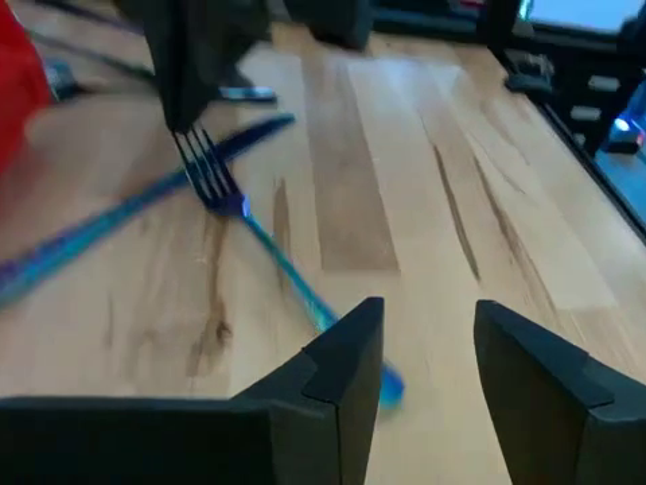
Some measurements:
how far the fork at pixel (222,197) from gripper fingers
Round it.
19 centimetres
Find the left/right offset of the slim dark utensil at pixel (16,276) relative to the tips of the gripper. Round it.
left 18 centimetres
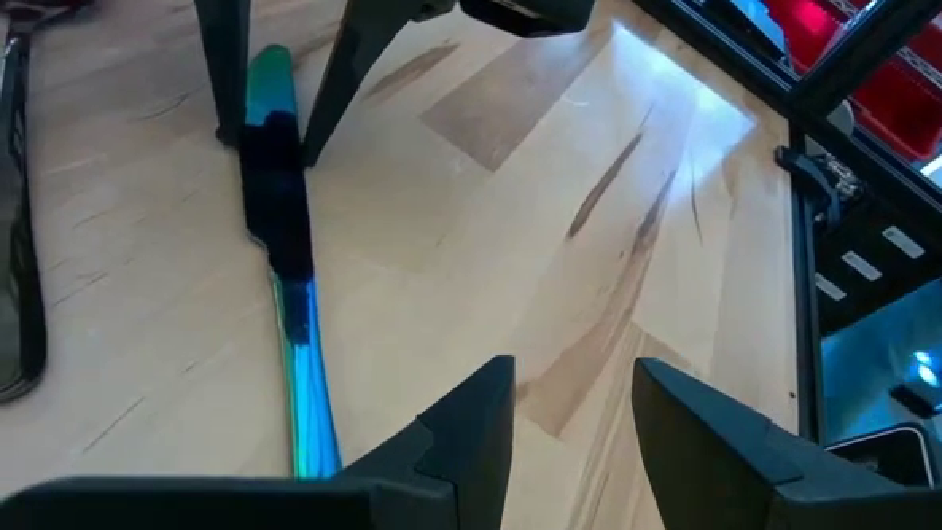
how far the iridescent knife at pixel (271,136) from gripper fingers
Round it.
15 centimetres
